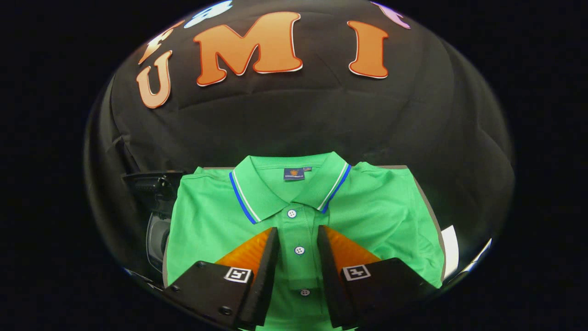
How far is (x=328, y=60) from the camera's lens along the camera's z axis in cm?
38.1

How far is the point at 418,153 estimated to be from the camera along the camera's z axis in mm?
676

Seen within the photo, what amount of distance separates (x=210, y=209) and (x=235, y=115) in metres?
0.484

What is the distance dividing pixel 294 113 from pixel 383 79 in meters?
0.418

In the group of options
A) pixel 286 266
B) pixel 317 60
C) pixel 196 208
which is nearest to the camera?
pixel 286 266

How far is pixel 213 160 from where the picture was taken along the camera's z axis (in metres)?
0.657

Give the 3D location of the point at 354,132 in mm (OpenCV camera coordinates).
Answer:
(249, -178, 603)

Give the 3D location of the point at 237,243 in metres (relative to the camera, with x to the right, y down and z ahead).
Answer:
(-0.066, 0.094, 0.131)

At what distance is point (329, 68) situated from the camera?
406 millimetres

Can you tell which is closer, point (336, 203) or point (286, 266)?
point (286, 266)

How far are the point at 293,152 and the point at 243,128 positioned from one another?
25.2 cm

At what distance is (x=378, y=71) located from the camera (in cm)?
39.0

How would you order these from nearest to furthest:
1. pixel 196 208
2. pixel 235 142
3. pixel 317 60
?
pixel 196 208 < pixel 317 60 < pixel 235 142

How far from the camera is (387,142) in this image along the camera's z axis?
2.079ft

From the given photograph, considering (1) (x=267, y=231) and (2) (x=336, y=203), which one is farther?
(2) (x=336, y=203)

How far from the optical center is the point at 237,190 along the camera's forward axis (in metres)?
0.180

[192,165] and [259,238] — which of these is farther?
[192,165]

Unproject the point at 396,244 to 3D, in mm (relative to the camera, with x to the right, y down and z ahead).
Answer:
(119, 107, 124)

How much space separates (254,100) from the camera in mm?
483

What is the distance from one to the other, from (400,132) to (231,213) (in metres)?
0.781

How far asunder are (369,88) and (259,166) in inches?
21.71

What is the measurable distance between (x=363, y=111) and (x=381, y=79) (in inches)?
7.64

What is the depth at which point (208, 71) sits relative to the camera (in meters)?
0.356
